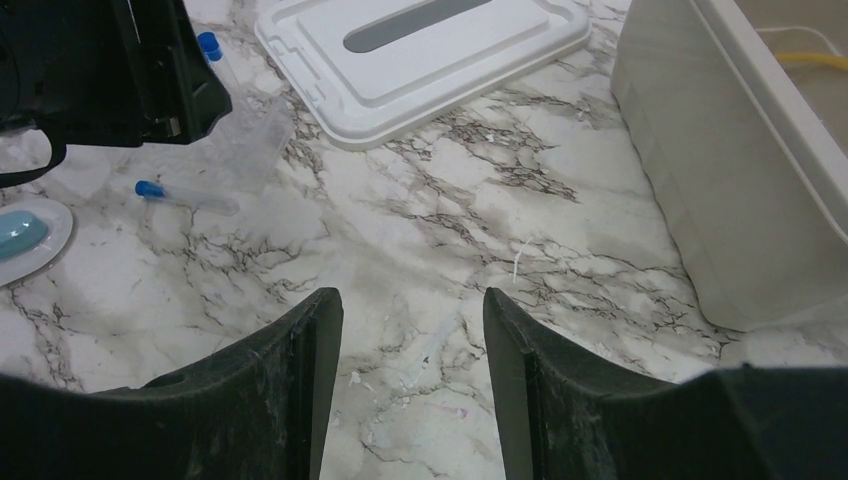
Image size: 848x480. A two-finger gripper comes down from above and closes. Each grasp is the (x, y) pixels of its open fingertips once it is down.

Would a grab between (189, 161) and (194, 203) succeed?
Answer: No

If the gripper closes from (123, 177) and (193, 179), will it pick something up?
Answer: No

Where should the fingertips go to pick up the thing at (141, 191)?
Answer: [[147, 209], [159, 176]]

